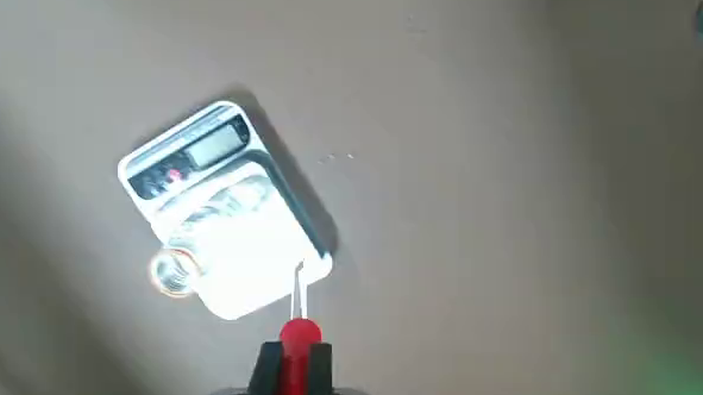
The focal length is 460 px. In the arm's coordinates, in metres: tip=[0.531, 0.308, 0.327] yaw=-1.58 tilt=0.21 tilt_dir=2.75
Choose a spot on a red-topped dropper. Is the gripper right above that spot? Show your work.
Red-topped dropper: at (299, 338)
Going straight down, the gripper lands at: (341, 160)
Gap right in the image ≈ 0.000 m
Gap up in the image ≈ 0.006 m (measured in the arm's xy plane; from this camera angle, the point appears below the landing spot)
Image right, in the arm's axes = (cos(yaw), sin(yaw)) = (cos(-1.58), sin(-1.58)) = (-0.009, -1.000)
Image up, in the arm's axes = (-sin(yaw), cos(yaw)) = (1.000, -0.009)
Move = gap right × image right + gap up × image up = 0.000 × (-0.009, -1.000) + 0.006 × (1.000, -0.009) = (0.006, 0.000) m
Target = tip + move = (0.531, 0.308) + (0.006, 0.000) = (0.537, 0.308) m
Distance to move = √(0.006² + 0.000²) = 0.006 m
Lined up (within 0.02 m)? 0.006 < 0.02, so yes
